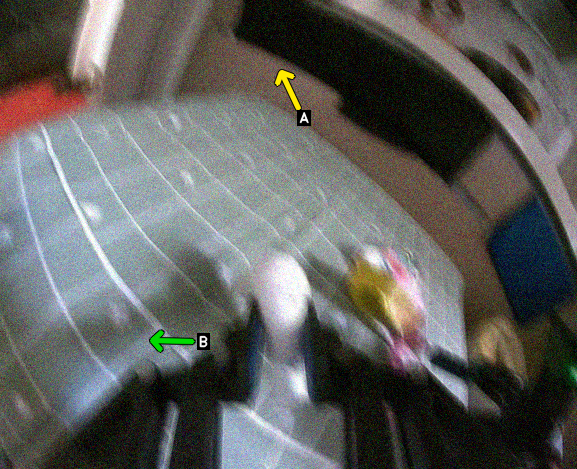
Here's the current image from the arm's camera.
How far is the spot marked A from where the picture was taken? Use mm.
483

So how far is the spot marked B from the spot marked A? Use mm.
579

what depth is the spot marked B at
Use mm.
106

